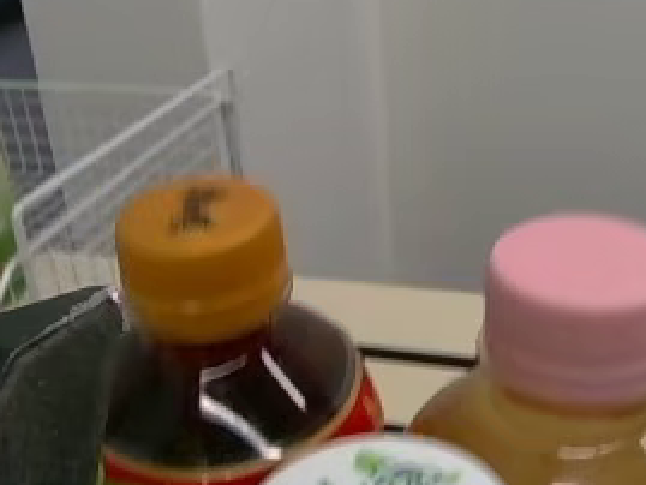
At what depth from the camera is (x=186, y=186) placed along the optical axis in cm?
18.3

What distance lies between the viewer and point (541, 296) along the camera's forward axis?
0.438 feet

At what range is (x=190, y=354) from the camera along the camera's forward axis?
17.8 centimetres

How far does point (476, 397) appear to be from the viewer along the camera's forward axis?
15.8 cm

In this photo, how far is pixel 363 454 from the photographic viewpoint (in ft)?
0.334

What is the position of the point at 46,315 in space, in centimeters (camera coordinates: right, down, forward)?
(-2.5, 0.7, 8.8)

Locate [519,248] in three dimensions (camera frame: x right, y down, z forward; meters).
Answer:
(0.030, 0.001, 0.142)

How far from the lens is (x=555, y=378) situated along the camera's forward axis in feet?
0.453

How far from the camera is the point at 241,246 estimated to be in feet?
0.558

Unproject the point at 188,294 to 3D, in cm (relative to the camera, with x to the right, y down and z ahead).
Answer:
(-2.4, 0.9, 17.1)

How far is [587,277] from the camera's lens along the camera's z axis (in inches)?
5.28

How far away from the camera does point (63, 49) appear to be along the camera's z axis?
3.096 ft
